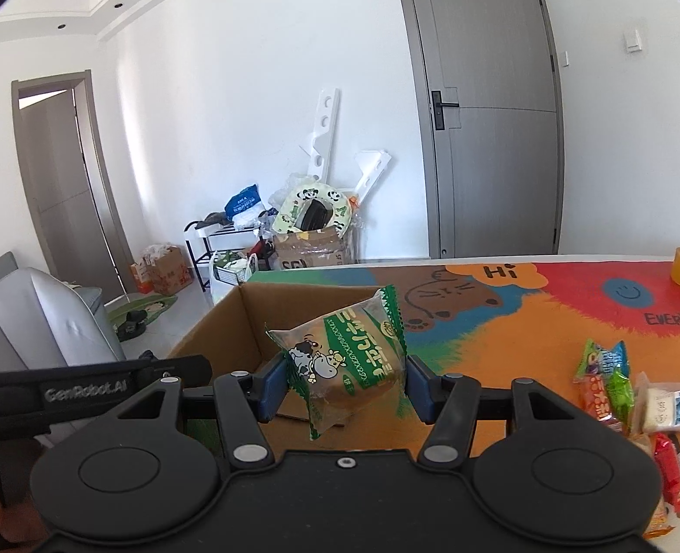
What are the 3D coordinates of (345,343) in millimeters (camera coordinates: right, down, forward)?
(2, 28, 135)

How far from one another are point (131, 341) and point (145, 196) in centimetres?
117.2

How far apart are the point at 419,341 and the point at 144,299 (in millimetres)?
2526

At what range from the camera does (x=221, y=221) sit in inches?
79.80

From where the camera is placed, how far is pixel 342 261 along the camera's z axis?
5.911 ft

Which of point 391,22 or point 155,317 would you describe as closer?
point 391,22

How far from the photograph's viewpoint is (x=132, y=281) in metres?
2.437

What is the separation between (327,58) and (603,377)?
1903 millimetres

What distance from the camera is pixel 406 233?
6.317 feet

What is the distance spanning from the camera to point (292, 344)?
0.134 meters

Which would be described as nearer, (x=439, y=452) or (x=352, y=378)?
(x=439, y=452)

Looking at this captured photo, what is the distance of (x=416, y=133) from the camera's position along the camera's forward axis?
164.8 centimetres

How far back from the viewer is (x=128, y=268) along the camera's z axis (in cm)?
237.9

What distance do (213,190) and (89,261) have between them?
1.344 m

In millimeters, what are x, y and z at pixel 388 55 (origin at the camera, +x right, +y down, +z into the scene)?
(260, -1211, 1474)

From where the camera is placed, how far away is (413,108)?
158.4 cm

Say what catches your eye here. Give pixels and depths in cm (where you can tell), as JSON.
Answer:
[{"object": "mat", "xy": [532, 325], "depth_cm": 33.6}, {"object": "grey sofa", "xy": [54, 322]}]

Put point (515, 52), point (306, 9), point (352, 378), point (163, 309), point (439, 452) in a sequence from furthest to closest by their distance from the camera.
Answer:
point (163, 309) → point (306, 9) → point (515, 52) → point (352, 378) → point (439, 452)
